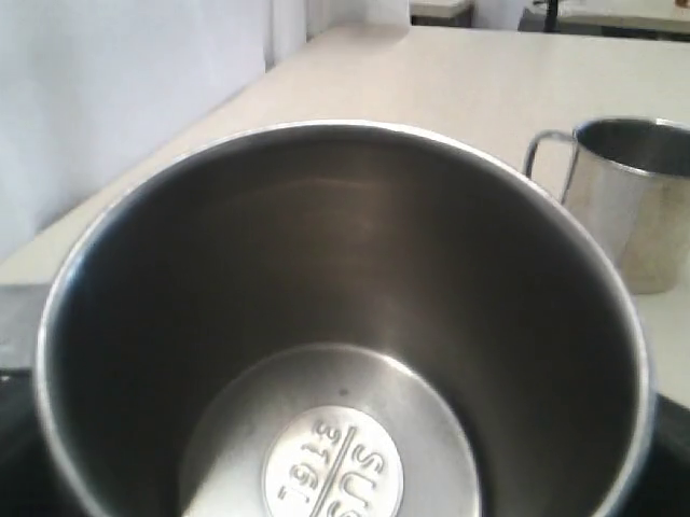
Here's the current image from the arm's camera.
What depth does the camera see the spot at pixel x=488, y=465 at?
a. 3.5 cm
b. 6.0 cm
b

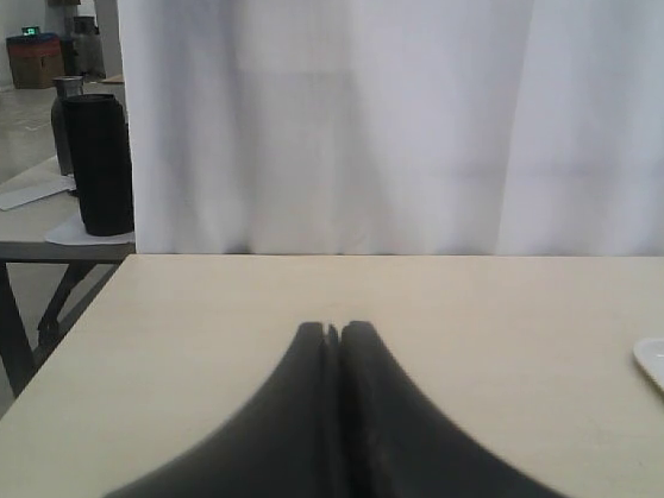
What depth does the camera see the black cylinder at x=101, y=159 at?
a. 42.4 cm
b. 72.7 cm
b

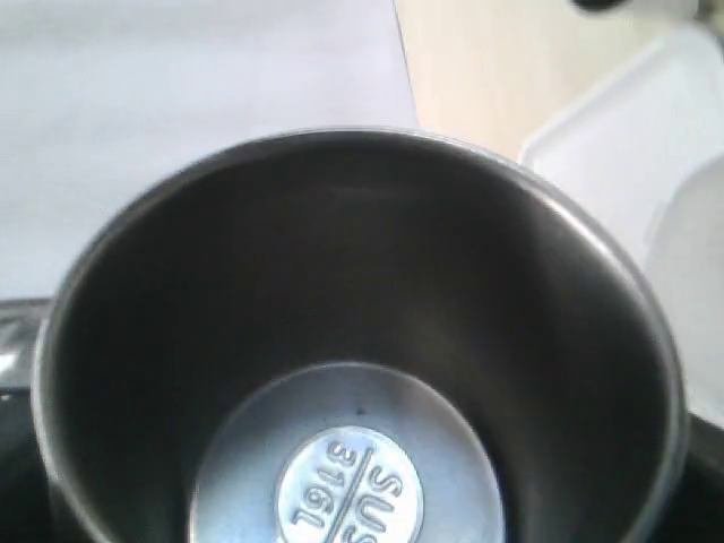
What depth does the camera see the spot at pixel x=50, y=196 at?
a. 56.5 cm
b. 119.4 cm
a

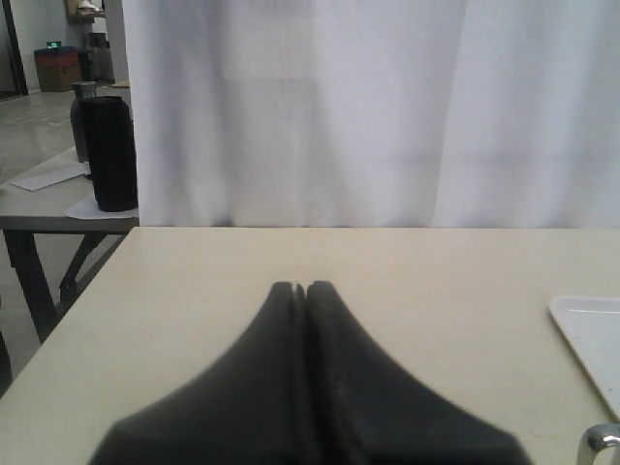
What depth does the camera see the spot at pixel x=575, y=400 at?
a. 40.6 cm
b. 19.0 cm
a

